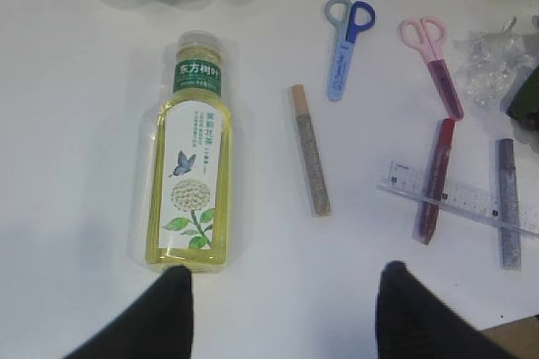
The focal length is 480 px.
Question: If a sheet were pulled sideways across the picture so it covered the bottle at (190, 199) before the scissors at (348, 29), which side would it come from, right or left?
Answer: left

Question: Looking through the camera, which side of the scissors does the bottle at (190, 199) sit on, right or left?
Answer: left

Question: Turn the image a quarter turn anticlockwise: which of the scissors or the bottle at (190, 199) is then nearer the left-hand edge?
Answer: the scissors

